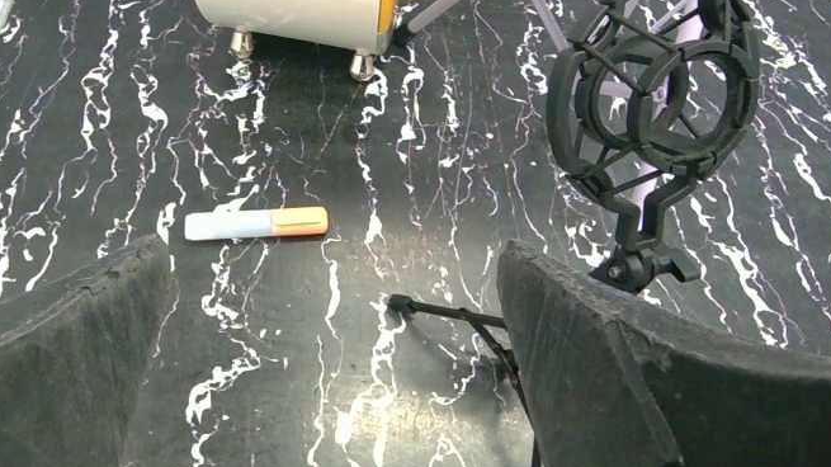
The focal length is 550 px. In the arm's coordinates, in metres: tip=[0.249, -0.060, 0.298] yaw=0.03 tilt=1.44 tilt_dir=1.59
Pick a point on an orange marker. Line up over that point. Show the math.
Orange marker: pixel (297, 221)
Where the gripper would land: (315, 420)
Gap right in the picture ≈ -0.018 m
Gap up in the picture ≈ 0.152 m
Picture right, in the arm's axes = (cos(yaw), sin(yaw)) = (cos(0.03), sin(0.03)) = (1.000, 0.030)
Picture up, in the arm's axes = (-sin(yaw), cos(yaw)) = (-0.030, 1.000)
Move = gap right × picture right + gap up × picture up = -0.018 × (1.000, 0.030) + 0.152 × (-0.030, 1.000) = (-0.023, 0.151) m
New position = tip + move = (0.249, -0.060) + (-0.023, 0.151) = (0.226, 0.091) m
Length of the move = √((-0.023)² + 0.151²) = 0.153 m
Lined up before the move (within 0.02 m)? 0.153 ≥ 0.02, so no
